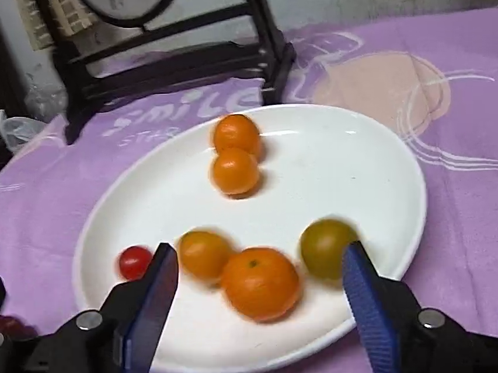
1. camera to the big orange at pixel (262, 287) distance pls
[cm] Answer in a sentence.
Its depth is about 17.4 centimeters.
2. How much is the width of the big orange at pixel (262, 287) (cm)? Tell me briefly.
About 4.0 centimeters.
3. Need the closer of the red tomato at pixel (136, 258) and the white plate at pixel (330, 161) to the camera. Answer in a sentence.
Pretty sure it's the red tomato.
